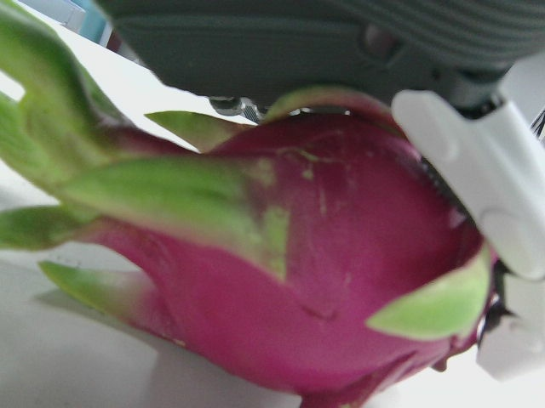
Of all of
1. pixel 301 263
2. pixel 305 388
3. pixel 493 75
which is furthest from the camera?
pixel 305 388

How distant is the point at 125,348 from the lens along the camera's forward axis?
0.13 metres

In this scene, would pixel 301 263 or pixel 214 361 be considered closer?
pixel 301 263

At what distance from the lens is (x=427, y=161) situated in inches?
3.42

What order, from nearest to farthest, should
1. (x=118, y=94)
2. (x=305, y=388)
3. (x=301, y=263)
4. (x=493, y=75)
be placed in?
(x=493, y=75) → (x=301, y=263) → (x=305, y=388) → (x=118, y=94)

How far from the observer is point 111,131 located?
0.343ft

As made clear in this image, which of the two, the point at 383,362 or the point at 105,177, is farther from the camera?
the point at 383,362

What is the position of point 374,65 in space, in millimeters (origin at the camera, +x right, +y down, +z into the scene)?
(20, -27, 77)

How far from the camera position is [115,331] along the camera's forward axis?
0.446ft

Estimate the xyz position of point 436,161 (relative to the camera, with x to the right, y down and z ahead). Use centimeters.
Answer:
(3.3, -0.8, 8.0)

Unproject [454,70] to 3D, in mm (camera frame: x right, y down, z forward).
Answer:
(31, -23, 67)

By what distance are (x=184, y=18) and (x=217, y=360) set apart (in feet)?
0.32

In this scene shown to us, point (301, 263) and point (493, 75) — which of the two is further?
point (301, 263)

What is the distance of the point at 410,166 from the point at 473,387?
182mm

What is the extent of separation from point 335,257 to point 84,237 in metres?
0.07

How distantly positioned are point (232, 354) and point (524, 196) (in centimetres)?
8.4

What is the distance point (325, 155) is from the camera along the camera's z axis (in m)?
0.10

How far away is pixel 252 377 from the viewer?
115 mm

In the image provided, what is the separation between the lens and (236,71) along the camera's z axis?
0.278 ft

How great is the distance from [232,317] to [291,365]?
0.065 feet

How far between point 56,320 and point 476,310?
124mm

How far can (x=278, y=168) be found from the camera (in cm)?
9.2

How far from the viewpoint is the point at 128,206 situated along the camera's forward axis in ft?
0.26
